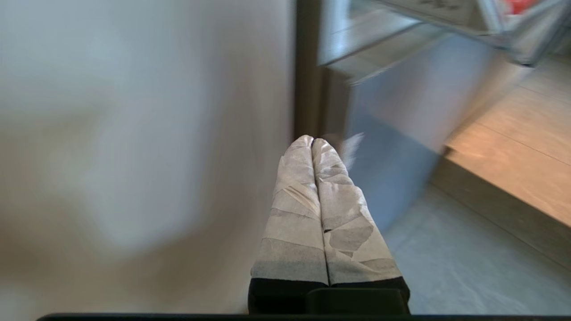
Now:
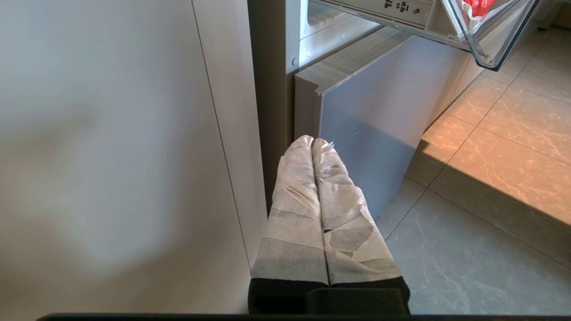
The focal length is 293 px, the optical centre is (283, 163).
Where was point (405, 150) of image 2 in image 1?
[427, 155]
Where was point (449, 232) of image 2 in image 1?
[469, 240]
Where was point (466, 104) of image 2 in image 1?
[496, 112]
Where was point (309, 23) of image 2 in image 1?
[347, 17]
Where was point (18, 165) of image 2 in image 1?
[88, 126]
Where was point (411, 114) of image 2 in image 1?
[438, 116]
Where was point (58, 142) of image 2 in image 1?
[120, 109]
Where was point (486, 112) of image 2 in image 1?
[517, 122]
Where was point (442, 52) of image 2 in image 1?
[475, 55]
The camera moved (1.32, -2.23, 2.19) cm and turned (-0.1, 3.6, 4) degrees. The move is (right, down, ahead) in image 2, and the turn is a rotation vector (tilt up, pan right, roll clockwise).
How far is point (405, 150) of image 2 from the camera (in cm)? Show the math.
Match in image 1: (427, 155)
Lens distortion: small
Corrected for the turn = (427, 155) rotated by (0.1, -3.6, -4) degrees = (404, 146)
Disparity in y = 146 - 150 = -4 px, too small to triangulate
Estimated depth ~ 89.0 cm
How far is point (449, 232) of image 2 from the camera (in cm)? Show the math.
Match in image 1: (469, 240)
Lens distortion: small
Corrected for the turn = (469, 240) rotated by (0.1, -3.6, -4) degrees = (449, 225)
Disparity in y = 225 - 232 = -7 px, too small to triangulate
Estimated depth ~ 111.1 cm
